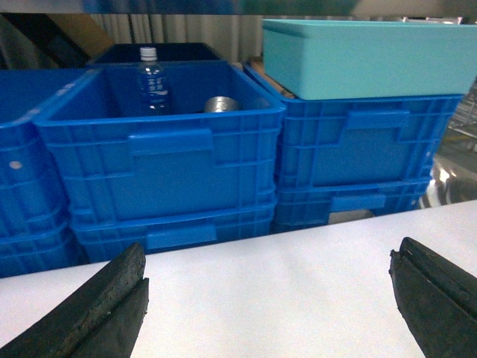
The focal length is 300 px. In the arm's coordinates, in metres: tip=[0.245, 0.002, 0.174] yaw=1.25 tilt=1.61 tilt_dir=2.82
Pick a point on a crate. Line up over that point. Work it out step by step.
Crate: pixel (322, 60)
Going straight down, the gripper lands: below the image
Offset right in the image ~ 0.100 m
Offset up in the image ~ 0.371 m
Image right, in the arm's axes = (cos(yaw), sin(yaw)) = (cos(1.25), sin(1.25)) = (0.315, 0.949)
Image up, in the arm's axes = (-sin(yaw), cos(yaw)) = (-0.949, 0.315)
Move = offset right * image right + offset up * image up = 0.100 * (0.315, 0.949) + 0.371 * (-0.949, 0.315) = (-0.321, 0.212) m
Goal = tip + move = (0.245, 0.002) + (-0.321, 0.212) = (-0.076, 0.214) m
Length of the move = sqrt((-0.321)**2 + 0.212**2) = 0.385 m
Lined up to begin with (within 0.02 m)? 0.385 >= 0.02, so no
